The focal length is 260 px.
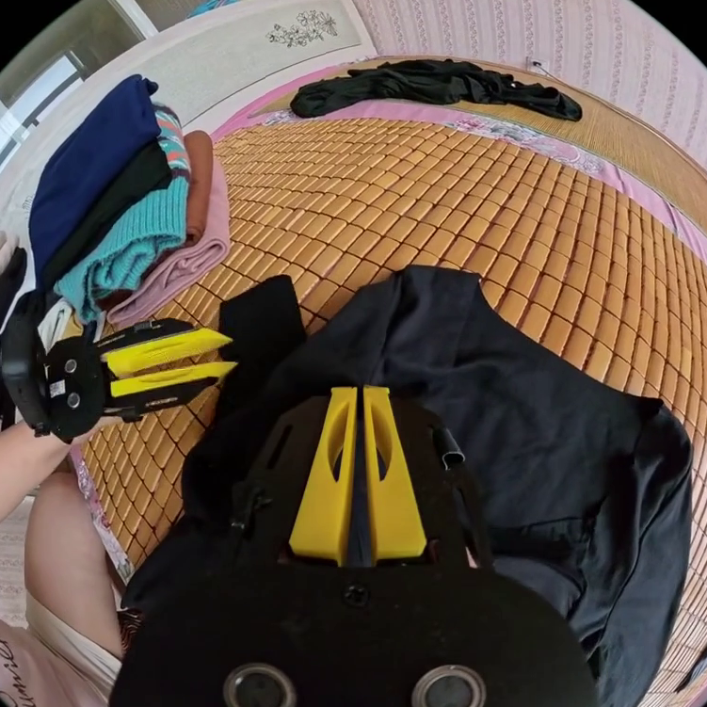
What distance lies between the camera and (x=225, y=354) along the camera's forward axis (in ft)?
0.737

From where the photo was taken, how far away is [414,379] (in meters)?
0.180

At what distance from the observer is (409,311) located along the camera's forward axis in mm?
194

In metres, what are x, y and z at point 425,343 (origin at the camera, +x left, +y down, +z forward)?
(-0.052, -0.008, 0.187)

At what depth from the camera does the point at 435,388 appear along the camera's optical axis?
177 millimetres

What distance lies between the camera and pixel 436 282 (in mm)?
202

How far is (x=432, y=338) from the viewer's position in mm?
188

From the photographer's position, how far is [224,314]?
0.797ft

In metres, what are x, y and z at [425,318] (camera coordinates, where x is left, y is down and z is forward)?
(-0.053, -0.027, 0.193)

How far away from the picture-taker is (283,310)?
0.754 ft

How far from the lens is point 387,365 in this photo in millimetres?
184
